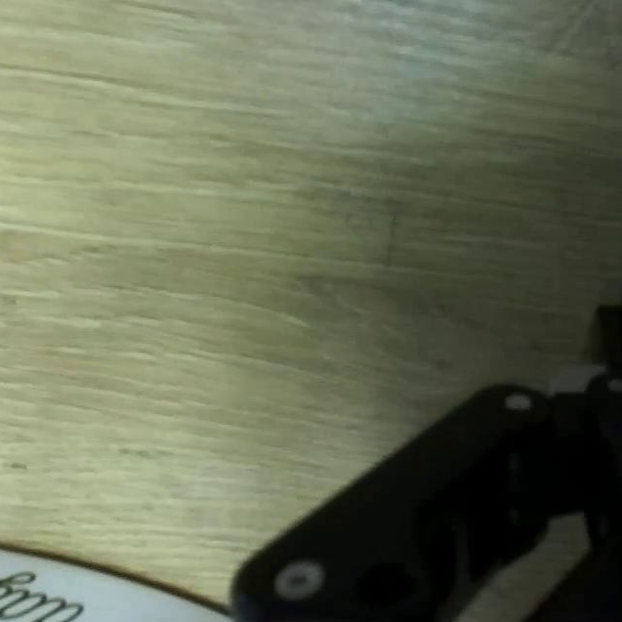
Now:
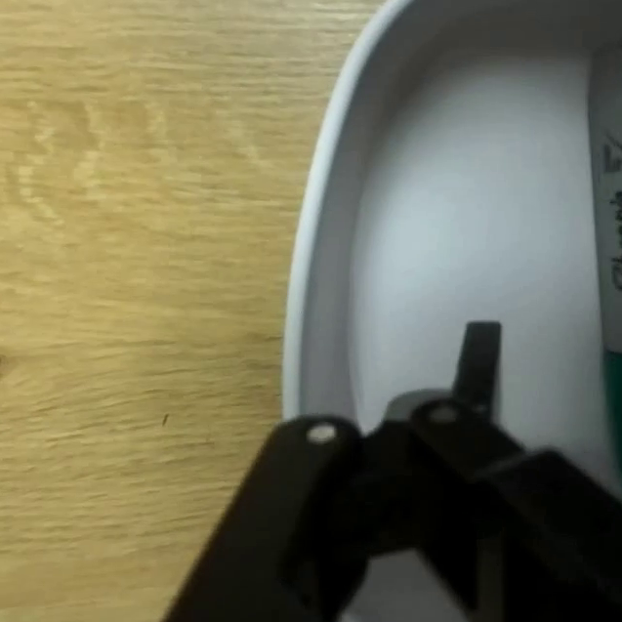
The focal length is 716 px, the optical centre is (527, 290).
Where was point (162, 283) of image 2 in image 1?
out of view
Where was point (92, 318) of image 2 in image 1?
out of view
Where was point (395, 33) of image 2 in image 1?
out of view
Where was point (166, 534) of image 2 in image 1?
out of view
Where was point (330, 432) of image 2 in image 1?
on the gripper
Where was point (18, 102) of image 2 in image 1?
out of view
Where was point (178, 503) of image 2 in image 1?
out of view
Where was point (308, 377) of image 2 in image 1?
out of view
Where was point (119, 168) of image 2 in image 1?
out of view
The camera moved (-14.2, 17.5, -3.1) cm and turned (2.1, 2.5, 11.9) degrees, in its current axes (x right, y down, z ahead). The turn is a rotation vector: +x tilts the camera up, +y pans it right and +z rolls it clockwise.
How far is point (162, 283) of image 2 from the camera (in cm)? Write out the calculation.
In image 1: out of view, so can't triangulate
Depth by eye ≈ 20.8 cm
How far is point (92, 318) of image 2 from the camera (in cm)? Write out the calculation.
In image 1: out of view, so can't triangulate
Depth by eye ≈ 20.7 cm
